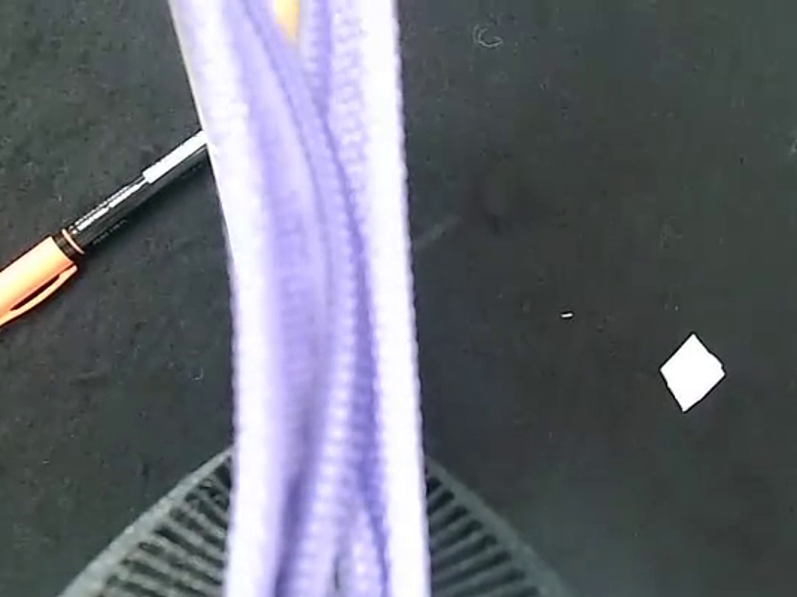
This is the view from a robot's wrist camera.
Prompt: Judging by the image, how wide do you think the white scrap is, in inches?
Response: About 0.9 in, judging by the image.

